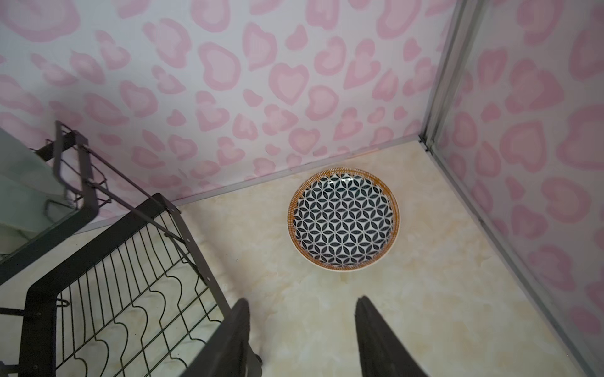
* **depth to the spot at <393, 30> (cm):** 35.0
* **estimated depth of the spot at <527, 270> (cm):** 35.3
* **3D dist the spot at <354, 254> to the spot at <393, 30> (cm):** 36.0
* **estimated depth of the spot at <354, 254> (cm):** 36.9
